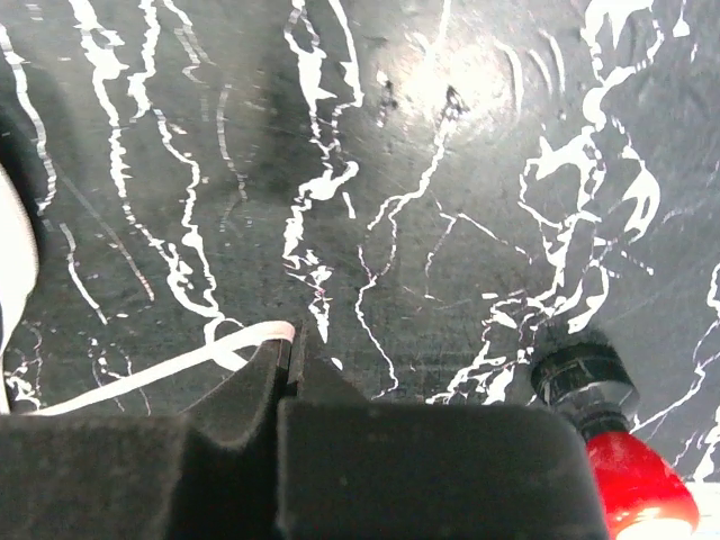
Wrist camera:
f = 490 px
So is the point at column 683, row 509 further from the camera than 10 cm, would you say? yes
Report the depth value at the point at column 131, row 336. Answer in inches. about 8.7 in
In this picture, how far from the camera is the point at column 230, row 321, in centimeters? about 21.7 cm
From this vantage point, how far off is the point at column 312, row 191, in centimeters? about 17.8 cm
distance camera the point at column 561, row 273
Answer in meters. about 0.206 m
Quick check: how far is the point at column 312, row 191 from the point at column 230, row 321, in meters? about 0.076 m
